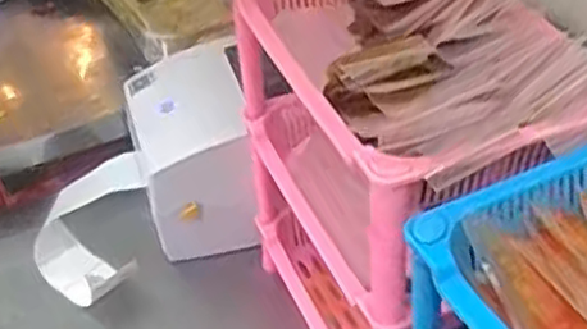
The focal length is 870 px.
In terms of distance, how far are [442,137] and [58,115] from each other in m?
0.68

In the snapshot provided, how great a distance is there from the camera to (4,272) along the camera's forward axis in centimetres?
93.1

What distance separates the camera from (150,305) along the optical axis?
3.015 feet

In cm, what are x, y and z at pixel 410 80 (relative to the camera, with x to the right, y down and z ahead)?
(8.1, -5.9, 62.8)

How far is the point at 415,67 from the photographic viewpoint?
0.64 m

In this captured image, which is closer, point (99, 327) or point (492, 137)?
point (492, 137)

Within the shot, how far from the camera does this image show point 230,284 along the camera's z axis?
3.069 ft

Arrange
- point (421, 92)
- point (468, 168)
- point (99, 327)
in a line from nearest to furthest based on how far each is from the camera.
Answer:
point (468, 168) < point (421, 92) < point (99, 327)

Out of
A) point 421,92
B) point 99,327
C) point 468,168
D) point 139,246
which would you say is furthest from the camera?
point 139,246

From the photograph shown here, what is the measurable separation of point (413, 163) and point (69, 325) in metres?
0.49

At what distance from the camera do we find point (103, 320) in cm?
90.4

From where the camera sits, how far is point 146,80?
0.99m

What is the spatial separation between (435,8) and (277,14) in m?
0.15

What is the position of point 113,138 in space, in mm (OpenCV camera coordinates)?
(-216, -31, 1033)

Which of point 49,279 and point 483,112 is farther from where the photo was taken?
point 49,279

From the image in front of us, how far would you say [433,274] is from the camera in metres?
0.47

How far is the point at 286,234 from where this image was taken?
93.3 centimetres

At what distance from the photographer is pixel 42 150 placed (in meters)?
1.02

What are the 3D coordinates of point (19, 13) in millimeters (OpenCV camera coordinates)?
(-407, -225, 1285)

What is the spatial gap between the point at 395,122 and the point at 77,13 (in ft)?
2.81

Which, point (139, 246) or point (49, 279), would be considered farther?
point (139, 246)

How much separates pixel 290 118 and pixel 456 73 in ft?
0.83

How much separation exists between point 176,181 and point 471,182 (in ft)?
1.42
